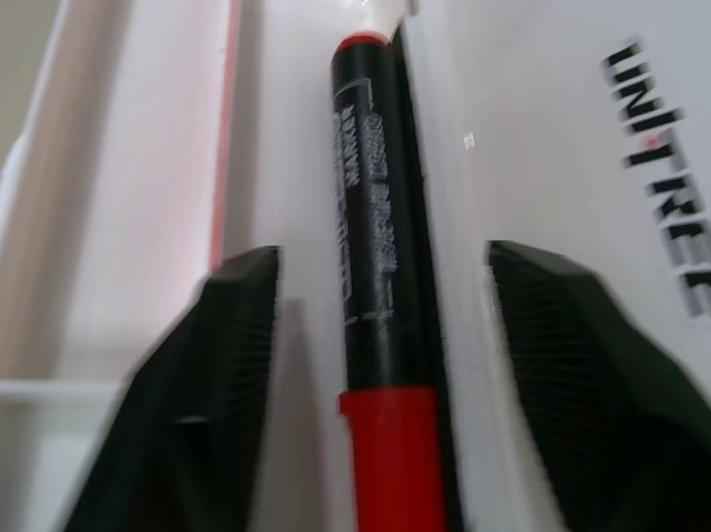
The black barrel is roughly 17 millimetres across.
